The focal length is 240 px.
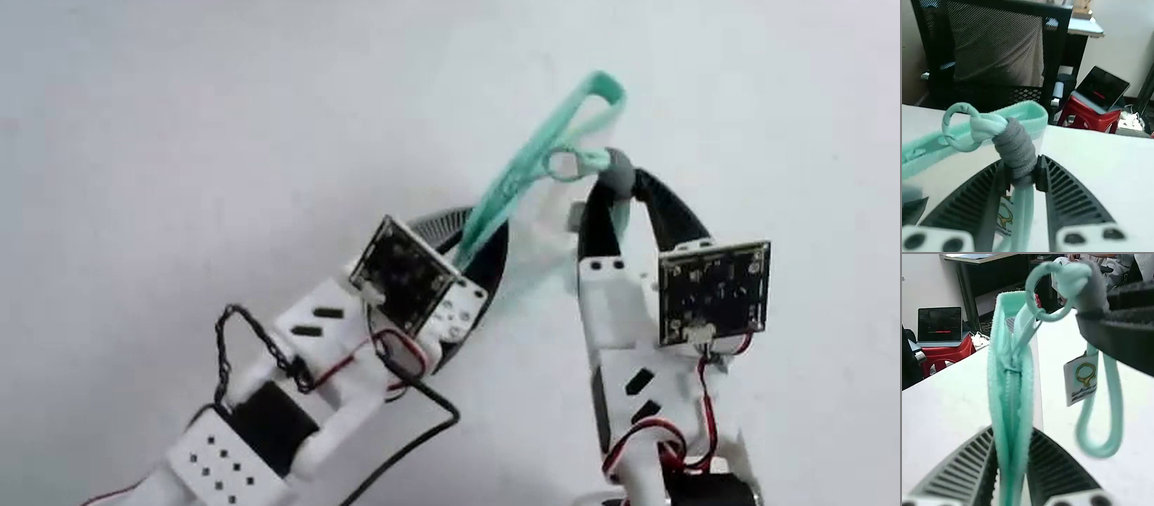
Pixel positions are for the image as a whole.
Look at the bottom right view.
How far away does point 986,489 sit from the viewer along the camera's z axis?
8.9 centimetres

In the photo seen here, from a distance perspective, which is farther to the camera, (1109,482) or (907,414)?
(907,414)

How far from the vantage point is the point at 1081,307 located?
0.401 feet

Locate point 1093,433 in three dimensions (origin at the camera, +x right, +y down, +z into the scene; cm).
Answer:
(9.3, 7.6, 34.1)

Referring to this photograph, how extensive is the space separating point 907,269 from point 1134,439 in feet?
7.701

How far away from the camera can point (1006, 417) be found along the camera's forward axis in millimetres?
105

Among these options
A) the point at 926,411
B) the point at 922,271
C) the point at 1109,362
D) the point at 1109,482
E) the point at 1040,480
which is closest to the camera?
the point at 1040,480

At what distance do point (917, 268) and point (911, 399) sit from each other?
2.111 meters

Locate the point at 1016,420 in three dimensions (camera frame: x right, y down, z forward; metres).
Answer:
(-0.005, 0.018, 0.106)

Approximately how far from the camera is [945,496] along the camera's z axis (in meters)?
0.079

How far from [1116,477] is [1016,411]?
0.225 meters

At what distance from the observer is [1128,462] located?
291mm

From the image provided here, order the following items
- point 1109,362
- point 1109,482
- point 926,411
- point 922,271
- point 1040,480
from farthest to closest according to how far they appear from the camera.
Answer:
point 922,271
point 926,411
point 1109,482
point 1109,362
point 1040,480

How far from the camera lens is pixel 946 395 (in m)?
0.422

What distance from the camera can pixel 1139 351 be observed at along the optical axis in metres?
0.090

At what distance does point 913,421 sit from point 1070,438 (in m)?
0.249

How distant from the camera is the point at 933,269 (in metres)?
2.182

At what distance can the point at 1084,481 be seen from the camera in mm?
87

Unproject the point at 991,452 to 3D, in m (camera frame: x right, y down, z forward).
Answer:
(-0.016, 0.032, 0.105)

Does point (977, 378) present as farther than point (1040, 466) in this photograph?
Yes

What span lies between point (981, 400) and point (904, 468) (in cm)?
14.9
